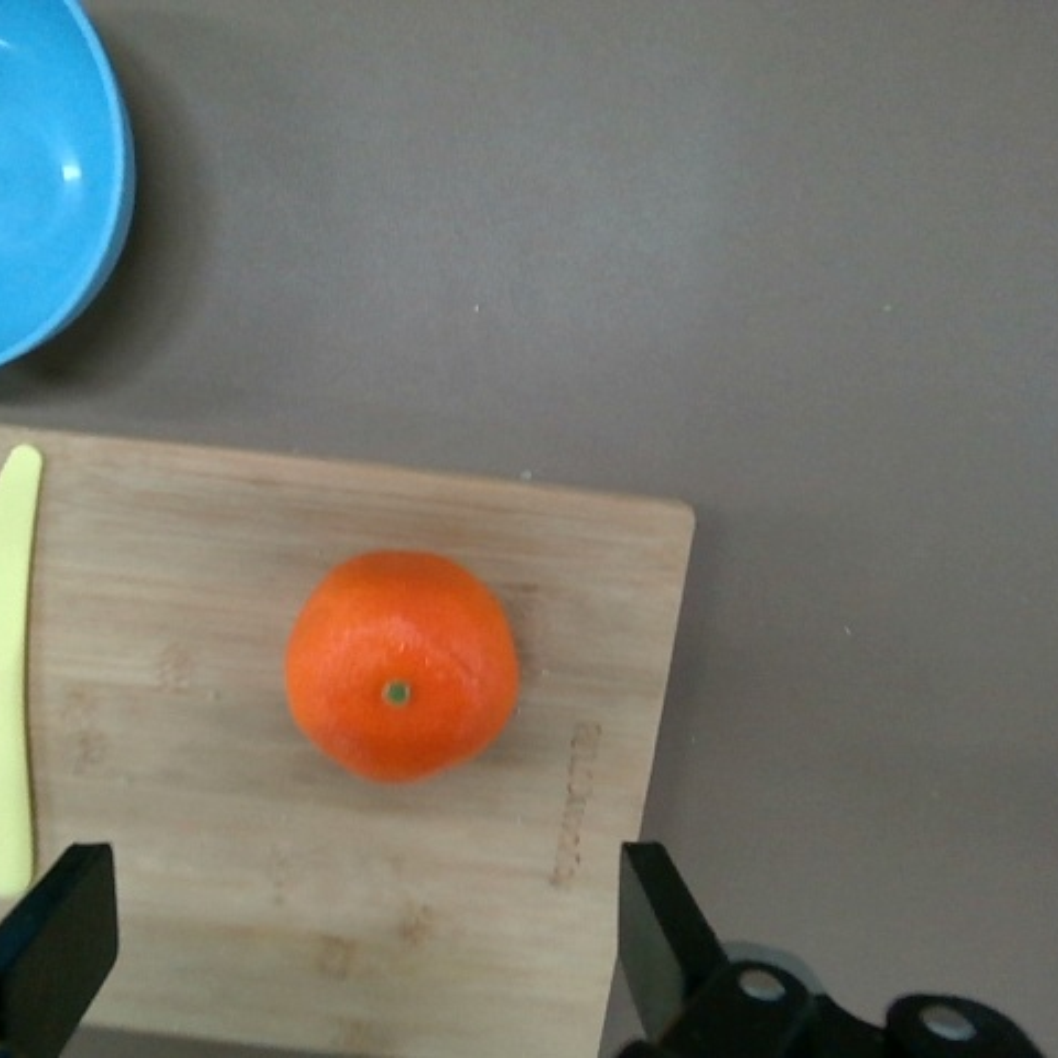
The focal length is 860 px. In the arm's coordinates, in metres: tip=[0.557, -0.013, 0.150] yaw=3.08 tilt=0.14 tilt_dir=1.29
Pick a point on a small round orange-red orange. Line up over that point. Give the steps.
Small round orange-red orange: pixel (400, 666)
Going straight down, the gripper lands at: (397, 680)
Offset right in the image ≈ 0.001 m
Offset up in the image ≈ 0.004 m
Image right, in the arm's axes = (cos(yaw), sin(yaw)) = (cos(3.08), sin(3.08)) = (-0.998, 0.062)
Image up, in the arm's axes = (-sin(yaw), cos(yaw)) = (-0.062, -0.998)
Move = offset right × image right + offset up × image up = 0.001 × (-0.998, 0.062) + 0.004 × (-0.062, -0.998) = (-0.001, -0.004) m
New position = tip + move = (0.557, -0.013) + (-0.001, -0.004) = (0.556, -0.017) m
Distance to move = √((-0.001)² + (-0.004)²) = 0.004 m
Already lined up (within 0.02 m)? 0.004 < 0.02, so yes
